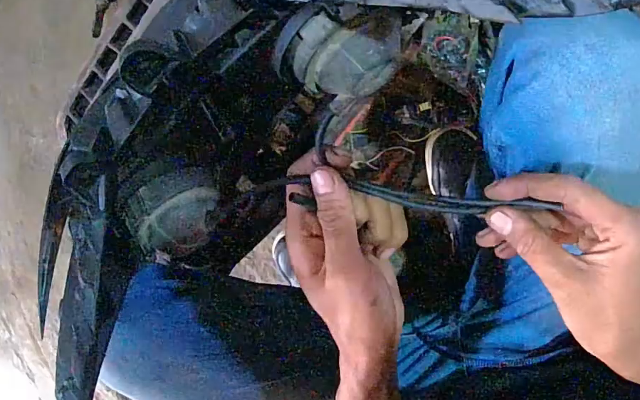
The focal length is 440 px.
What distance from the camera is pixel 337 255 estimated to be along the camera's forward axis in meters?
0.26

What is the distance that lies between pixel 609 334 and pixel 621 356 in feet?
0.08

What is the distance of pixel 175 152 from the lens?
0.830ft

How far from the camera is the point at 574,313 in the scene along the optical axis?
22.0cm

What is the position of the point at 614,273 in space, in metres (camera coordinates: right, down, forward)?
(0.162, 0.047, 0.203)

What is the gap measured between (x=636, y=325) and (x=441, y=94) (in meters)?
0.46

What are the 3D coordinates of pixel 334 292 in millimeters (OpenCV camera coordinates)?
(8, 56, 264)

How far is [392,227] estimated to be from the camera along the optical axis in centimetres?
29.3

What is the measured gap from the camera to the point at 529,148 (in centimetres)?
25.6

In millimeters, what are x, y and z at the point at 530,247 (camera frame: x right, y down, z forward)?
(122, 31, 236)

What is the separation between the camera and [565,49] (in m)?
0.20

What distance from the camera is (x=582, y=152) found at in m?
0.23

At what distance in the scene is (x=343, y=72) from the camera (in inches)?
9.06

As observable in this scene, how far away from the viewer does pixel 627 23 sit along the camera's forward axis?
190 mm
